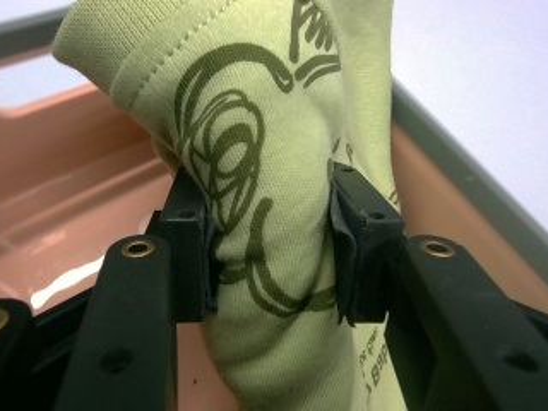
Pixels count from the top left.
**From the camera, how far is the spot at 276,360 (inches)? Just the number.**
3.8

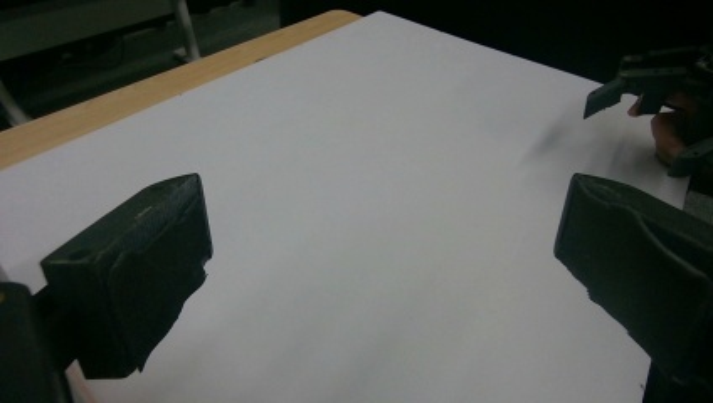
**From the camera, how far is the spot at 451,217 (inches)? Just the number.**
12.6

